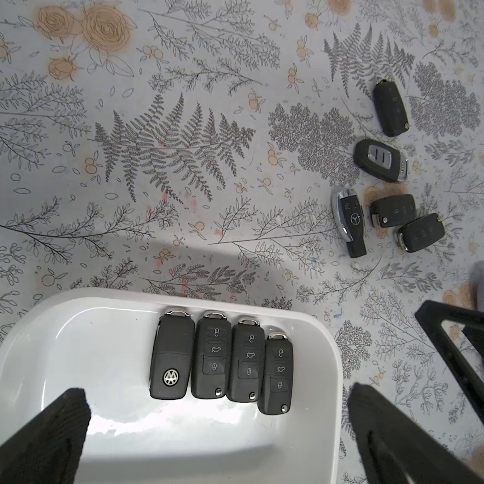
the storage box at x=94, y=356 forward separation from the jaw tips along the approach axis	98 mm
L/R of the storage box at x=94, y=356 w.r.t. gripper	Left
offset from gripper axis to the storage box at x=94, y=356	Left 98 mm; down 90 mm
